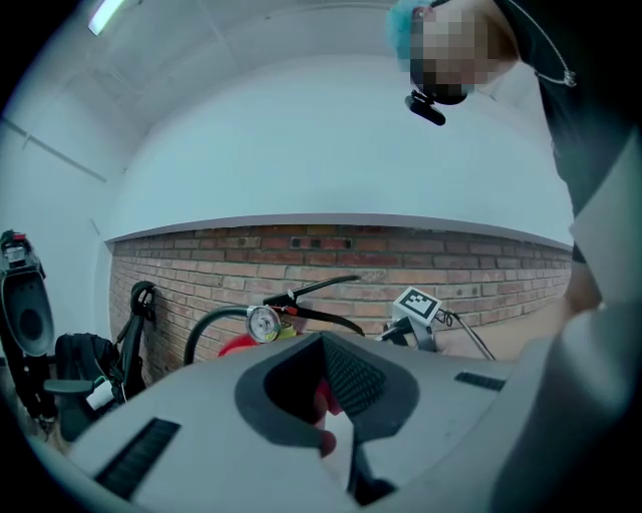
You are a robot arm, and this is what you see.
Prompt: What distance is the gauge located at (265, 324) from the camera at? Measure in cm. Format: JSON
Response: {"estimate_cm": 13.9}

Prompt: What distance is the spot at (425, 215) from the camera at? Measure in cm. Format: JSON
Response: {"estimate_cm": 38.5}

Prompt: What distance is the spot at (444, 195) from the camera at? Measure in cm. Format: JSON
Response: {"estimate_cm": 38.3}

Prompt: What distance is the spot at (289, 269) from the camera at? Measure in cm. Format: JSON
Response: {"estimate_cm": 56.3}

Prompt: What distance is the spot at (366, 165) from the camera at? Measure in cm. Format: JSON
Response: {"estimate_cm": 42.6}

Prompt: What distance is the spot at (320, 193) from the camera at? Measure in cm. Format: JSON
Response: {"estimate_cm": 43.3}

